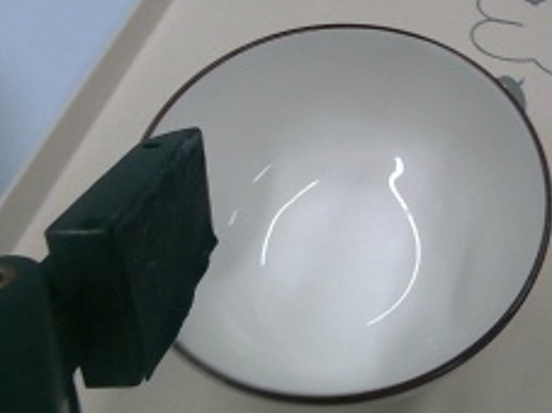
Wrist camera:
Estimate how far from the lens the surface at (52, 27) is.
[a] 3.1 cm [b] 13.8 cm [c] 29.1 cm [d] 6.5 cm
c
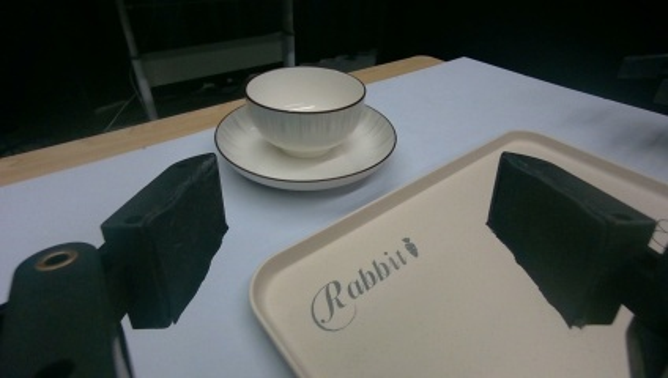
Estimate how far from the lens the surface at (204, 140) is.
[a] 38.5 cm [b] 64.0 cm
a
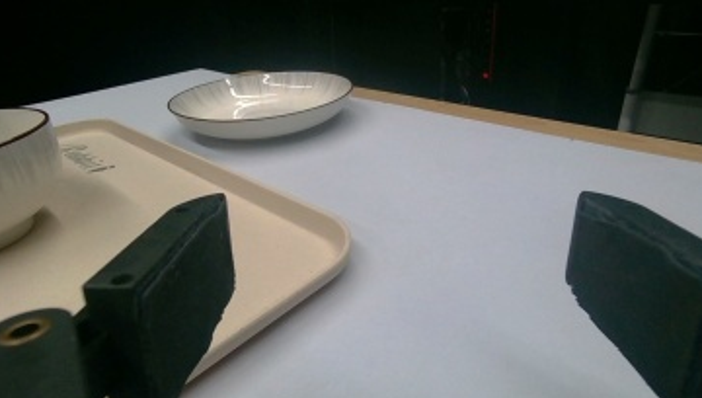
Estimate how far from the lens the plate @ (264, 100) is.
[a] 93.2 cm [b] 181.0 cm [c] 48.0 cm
c
